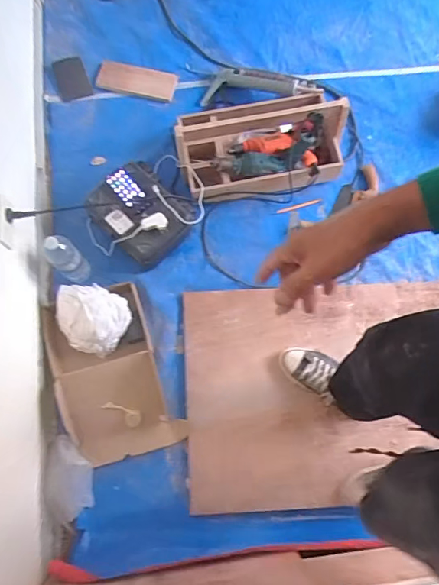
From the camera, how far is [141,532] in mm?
1151

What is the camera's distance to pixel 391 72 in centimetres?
156.0

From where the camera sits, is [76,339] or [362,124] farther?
[362,124]

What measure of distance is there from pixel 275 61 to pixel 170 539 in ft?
4.973

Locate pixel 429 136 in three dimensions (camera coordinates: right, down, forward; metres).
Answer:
(0.658, -0.490, 1.429)

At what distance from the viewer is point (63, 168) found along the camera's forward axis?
4.796 ft

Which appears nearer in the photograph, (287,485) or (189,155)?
(287,485)

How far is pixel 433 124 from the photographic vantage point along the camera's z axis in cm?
142.1

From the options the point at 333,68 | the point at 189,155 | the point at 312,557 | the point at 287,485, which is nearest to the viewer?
the point at 312,557

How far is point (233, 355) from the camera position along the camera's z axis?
128.9 cm

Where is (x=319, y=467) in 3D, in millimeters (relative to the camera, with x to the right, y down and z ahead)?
(265, 465, 1209)

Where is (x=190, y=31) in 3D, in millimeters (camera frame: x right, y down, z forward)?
(-100, -885, 1545)

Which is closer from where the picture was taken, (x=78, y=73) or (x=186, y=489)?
(x=186, y=489)

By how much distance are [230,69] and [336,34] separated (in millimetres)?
396

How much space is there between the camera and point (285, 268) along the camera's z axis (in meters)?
0.534

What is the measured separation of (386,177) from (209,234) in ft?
1.948

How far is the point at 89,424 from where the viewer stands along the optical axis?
119.6 cm

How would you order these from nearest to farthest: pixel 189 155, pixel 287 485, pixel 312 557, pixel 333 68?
pixel 312 557 < pixel 287 485 < pixel 189 155 < pixel 333 68

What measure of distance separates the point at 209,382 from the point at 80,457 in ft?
1.241

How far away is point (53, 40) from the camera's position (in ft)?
4.832

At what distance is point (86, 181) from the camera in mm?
1463

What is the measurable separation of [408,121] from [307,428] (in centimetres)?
100.3

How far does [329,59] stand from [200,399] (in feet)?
3.944
